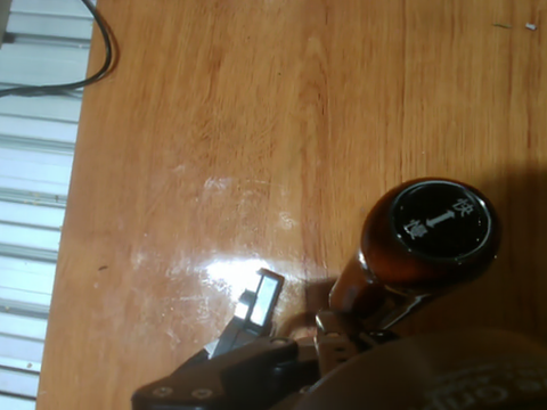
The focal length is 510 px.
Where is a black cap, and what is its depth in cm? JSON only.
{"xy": [440, 212], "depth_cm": 17.4}
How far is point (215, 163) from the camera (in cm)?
41.3
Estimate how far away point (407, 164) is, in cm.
39.7
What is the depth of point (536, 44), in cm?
39.6
